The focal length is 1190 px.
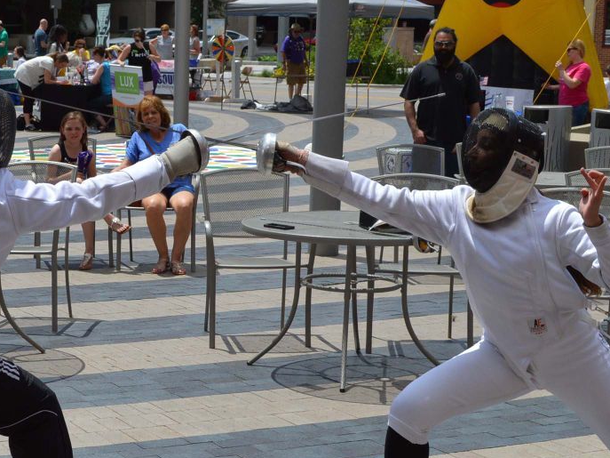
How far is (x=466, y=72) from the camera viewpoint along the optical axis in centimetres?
1084

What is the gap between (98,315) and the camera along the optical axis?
8425 mm

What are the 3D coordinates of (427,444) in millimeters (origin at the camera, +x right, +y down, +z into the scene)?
(450, 791, 4405)

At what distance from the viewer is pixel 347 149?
19.0 meters

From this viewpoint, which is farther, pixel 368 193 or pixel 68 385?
pixel 68 385

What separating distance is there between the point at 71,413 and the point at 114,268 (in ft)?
13.1

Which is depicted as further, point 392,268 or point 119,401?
point 392,268

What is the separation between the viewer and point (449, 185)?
7750 mm

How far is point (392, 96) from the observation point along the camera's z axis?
108 ft

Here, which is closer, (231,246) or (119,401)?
(119,401)

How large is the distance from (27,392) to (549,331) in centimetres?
179

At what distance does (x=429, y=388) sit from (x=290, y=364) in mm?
3160

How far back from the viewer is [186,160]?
411 cm

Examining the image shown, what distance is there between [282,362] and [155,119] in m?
3.09

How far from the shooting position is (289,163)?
4.21m

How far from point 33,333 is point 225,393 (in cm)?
184

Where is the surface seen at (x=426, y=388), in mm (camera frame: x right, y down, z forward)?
(431, 565, 4258)

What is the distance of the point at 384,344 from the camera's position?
7.90 meters

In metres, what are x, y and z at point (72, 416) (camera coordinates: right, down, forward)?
(-1.21, 0.97, 6.09)

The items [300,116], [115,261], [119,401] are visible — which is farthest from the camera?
[300,116]

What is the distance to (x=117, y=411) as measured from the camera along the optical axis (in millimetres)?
6208

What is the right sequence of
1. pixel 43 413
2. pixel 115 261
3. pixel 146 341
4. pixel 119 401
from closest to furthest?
1. pixel 43 413
2. pixel 119 401
3. pixel 146 341
4. pixel 115 261

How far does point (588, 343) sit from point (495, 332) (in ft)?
1.03
